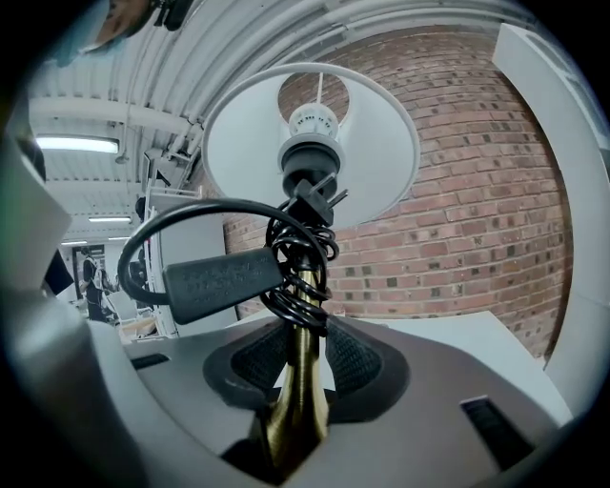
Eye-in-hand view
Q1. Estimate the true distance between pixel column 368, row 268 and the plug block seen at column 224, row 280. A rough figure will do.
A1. Around 62 cm.

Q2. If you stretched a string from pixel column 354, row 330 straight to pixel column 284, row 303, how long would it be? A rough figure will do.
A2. Around 5 cm.

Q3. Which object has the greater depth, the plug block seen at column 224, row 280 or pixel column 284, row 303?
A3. Pixel column 284, row 303.

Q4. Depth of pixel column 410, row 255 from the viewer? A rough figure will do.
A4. Around 50 cm.

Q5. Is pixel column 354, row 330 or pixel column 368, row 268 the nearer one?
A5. Pixel column 354, row 330.

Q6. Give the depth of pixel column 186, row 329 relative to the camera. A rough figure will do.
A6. Around 80 cm.

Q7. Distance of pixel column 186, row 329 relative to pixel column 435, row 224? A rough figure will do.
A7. Around 163 cm.

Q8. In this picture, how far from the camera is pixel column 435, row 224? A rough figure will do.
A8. Around 45 cm.

